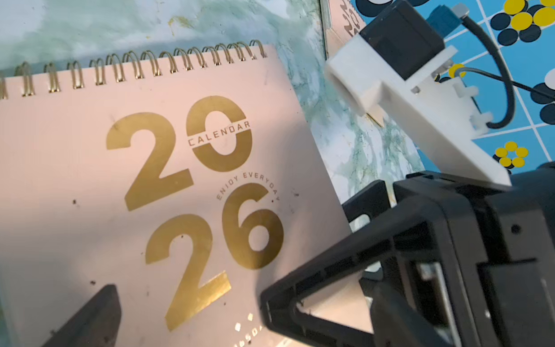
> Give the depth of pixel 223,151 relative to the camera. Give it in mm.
approx. 150 millimeters
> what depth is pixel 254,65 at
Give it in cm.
approx. 17.7 centimeters
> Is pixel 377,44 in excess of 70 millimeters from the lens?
yes
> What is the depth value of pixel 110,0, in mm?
approx. 152 millimeters
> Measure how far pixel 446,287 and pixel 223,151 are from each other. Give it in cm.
approx. 10.0 centimeters
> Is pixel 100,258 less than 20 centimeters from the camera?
yes
